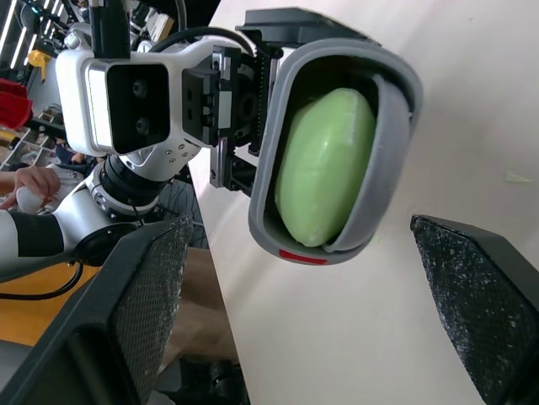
Compute the real length of the green soap bar.
a. 43 mm b. 85 mm
a

How wide should I open the fingers to get around the green soap bar?
a. 23 mm b. 45 mm
a

Estimate depth: the green soap bar.
a. 173 mm b. 81 mm c. 38 mm d. 18 mm
b

